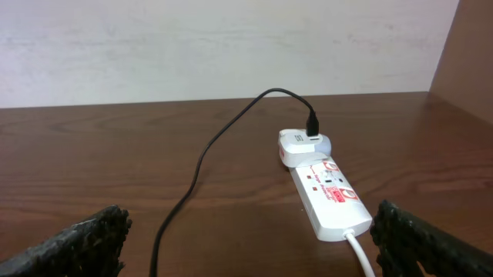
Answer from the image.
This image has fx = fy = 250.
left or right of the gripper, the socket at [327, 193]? right
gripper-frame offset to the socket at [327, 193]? right: 101 mm, down: 118 mm, forward: 178 mm
